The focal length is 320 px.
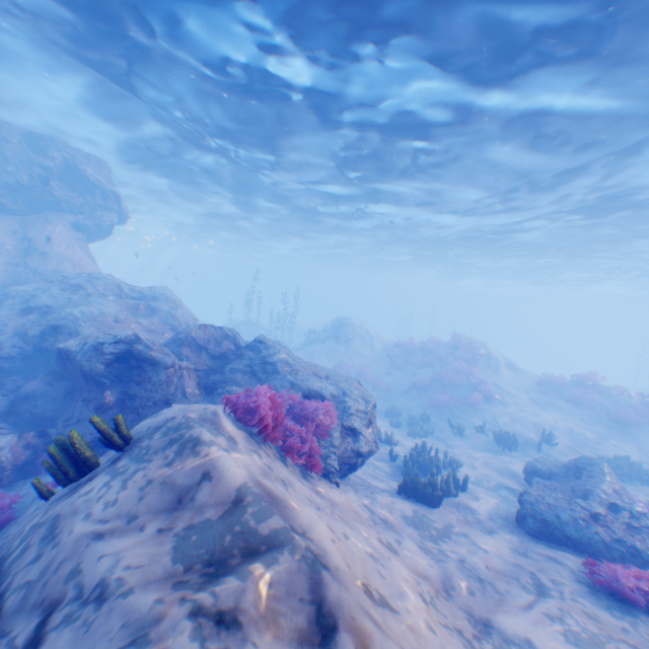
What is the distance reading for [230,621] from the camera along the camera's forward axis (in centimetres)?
232

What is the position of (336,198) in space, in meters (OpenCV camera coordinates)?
(0.79, -8.52, 21.89)

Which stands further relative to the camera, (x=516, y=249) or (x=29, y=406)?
(x=516, y=249)

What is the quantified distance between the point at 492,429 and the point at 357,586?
1616cm

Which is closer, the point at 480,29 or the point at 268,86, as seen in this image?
the point at 480,29

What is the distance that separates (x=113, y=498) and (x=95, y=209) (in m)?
21.3

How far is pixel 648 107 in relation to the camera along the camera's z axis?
10180mm

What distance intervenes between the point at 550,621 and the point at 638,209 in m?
21.8

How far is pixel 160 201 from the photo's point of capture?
28.1 meters

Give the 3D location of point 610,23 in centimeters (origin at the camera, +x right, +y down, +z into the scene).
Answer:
(676, -709, 765)

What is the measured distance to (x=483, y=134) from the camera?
12.6 meters

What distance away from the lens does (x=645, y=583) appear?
5469mm

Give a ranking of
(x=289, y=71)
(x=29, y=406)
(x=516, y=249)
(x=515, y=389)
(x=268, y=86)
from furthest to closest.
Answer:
(x=516, y=249), (x=515, y=389), (x=268, y=86), (x=289, y=71), (x=29, y=406)

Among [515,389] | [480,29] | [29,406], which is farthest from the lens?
[515,389]

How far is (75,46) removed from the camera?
1057 centimetres

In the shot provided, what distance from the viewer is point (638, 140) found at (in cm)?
1184

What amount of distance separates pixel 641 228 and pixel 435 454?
20.7m

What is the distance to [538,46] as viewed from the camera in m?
8.48

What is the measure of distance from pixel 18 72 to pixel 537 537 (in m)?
22.7

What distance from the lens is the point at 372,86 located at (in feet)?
35.3

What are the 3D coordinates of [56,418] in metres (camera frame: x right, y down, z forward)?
(-7.57, 2.65, 9.16)

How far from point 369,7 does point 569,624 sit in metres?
12.8

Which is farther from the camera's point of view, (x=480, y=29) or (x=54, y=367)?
(x=54, y=367)
